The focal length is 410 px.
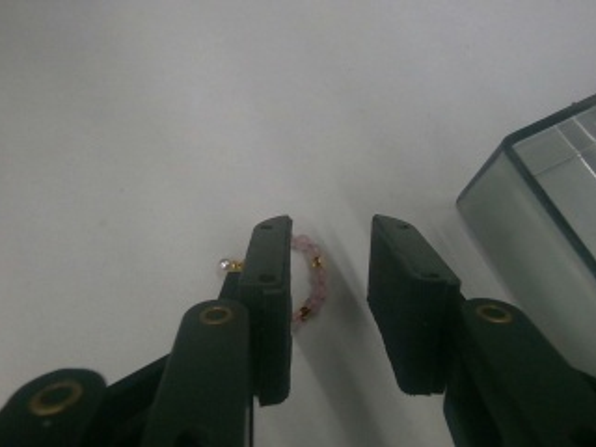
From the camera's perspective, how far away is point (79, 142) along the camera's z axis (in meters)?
0.14

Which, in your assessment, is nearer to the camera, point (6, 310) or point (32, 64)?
point (6, 310)

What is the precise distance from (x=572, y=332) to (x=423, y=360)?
0.04 m

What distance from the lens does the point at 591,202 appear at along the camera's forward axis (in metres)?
0.12

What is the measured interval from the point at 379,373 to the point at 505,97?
100 mm

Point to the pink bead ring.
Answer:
(315, 276)

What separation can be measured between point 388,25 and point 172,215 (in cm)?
10.4

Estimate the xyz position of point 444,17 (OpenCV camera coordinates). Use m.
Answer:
(0.054, -0.076, 0.149)

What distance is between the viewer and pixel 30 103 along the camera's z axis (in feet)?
0.47

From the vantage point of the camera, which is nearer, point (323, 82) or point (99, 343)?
point (99, 343)

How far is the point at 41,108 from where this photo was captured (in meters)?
0.14

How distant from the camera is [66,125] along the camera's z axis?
139mm

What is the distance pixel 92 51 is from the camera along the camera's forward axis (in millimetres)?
148

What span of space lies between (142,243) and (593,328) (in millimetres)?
117

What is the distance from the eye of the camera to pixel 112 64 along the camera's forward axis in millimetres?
146

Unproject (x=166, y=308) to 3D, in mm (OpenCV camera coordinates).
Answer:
(-39, 25, 118)

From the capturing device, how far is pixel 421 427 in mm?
107
